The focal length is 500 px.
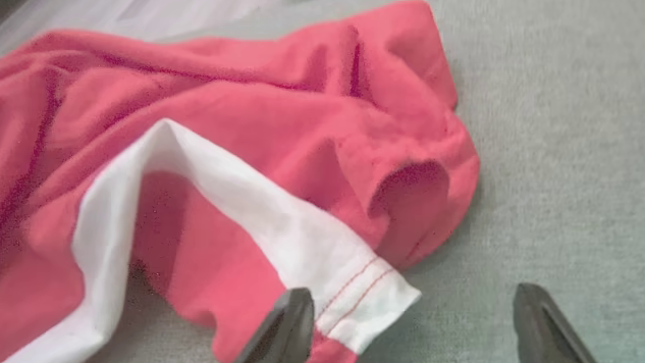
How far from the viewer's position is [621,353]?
4.81 inches

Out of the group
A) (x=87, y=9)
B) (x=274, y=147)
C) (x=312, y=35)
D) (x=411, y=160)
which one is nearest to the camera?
(x=411, y=160)

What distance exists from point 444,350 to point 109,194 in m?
0.120

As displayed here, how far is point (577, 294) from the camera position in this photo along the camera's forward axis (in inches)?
5.46

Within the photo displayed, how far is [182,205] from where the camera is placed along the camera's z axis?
18.5 centimetres

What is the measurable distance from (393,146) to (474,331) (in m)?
0.061

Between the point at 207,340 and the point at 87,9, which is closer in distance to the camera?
the point at 207,340

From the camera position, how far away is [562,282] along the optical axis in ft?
0.468

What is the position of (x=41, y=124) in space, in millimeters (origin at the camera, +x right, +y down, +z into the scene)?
(-113, -22, 229)

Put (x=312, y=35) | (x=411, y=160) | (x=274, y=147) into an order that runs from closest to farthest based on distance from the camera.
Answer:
(x=411, y=160) → (x=274, y=147) → (x=312, y=35)

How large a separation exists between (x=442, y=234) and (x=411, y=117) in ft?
0.168

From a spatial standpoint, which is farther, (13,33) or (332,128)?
(13,33)

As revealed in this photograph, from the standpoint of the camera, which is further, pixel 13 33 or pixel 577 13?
pixel 13 33

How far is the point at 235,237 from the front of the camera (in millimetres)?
168

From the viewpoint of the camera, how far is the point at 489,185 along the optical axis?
0.180 m

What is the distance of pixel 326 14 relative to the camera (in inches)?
13.70

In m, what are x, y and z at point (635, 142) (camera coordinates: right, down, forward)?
(0.112, -0.015, 0.169)

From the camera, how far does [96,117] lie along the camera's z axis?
0.753 ft

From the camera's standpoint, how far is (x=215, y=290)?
169 millimetres

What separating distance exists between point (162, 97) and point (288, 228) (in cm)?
10.7

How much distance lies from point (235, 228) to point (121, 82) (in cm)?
10.4

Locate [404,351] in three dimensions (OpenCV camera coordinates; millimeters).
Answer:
(25, 52, 148)

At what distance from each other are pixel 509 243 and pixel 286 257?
7.3 centimetres
